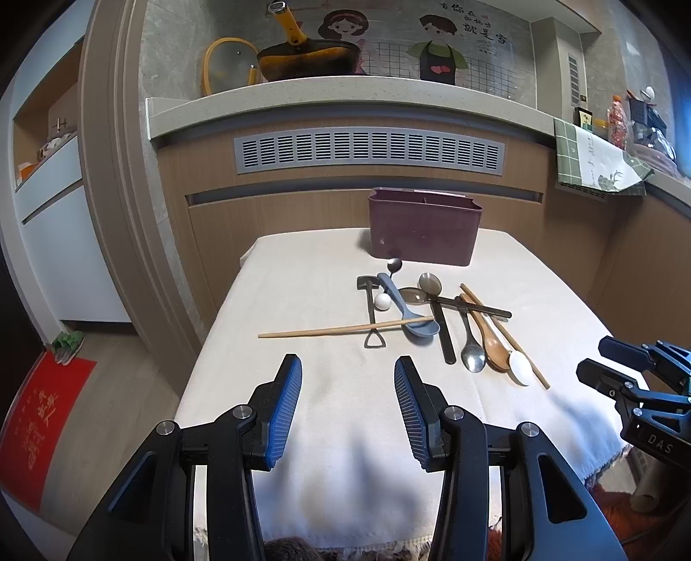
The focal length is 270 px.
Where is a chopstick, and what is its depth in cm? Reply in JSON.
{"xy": [428, 318], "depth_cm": 29.4}
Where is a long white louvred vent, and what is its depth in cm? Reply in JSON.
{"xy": [334, 145], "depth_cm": 47.0}
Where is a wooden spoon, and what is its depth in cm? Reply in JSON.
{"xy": [497, 357], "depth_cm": 25.0}
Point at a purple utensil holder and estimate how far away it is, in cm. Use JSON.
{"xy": [428, 226], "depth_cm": 40.1}
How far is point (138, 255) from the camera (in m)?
0.430
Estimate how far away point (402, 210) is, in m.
0.395
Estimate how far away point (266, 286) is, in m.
0.391
